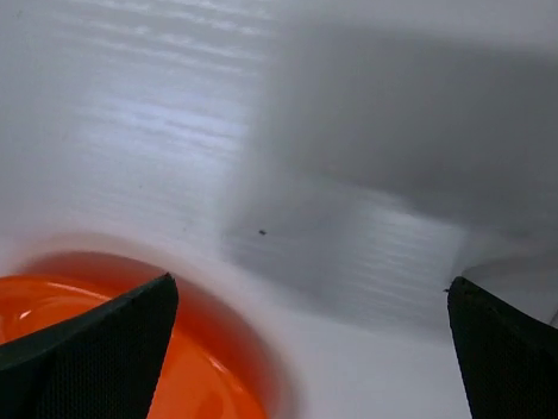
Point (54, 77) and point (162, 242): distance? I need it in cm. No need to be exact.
approx. 6 centimetres
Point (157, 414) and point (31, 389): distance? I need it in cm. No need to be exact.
approx. 17 centimetres
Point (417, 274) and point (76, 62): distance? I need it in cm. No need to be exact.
approx. 12 centimetres
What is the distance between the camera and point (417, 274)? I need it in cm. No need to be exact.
approx. 15 centimetres
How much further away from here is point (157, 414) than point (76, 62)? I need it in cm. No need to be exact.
approx. 9 centimetres
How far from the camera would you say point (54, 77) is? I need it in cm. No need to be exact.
approx. 15 centimetres
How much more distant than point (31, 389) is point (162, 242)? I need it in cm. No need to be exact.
approx. 10 centimetres
